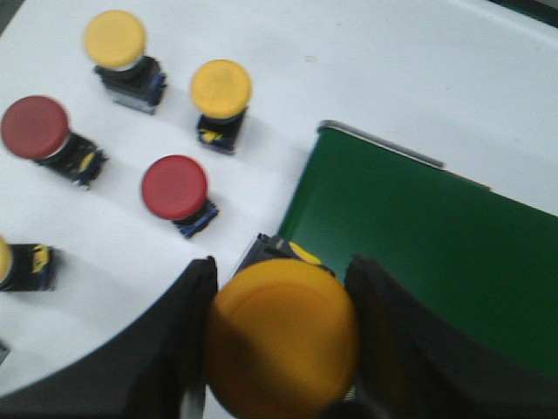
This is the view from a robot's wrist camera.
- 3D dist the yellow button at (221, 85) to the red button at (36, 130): 4 in.
